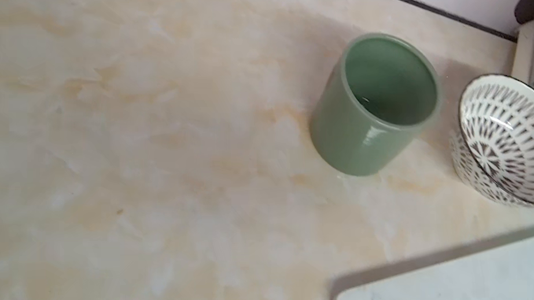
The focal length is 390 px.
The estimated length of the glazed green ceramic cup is 10 cm.
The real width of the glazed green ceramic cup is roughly 7 cm.
